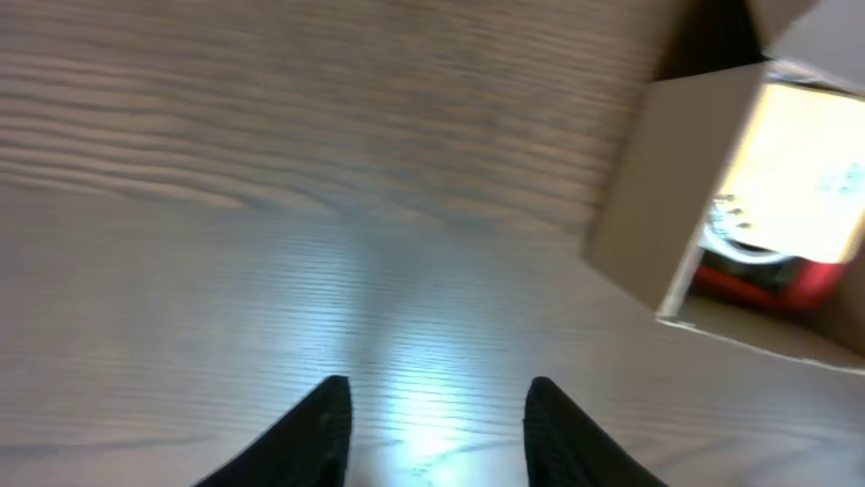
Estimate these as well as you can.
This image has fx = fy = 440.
- How much does the wrist need to advance for the fingertips to be even with the box at 644,250?
A. 0.182 m
B. 0.349 m
C. 0.095 m
D. 0.669 m
- A
- Work out how far left or right the box at 644,250 is from the claw.
A. 0.135 m right
B. 0.135 m left
- A
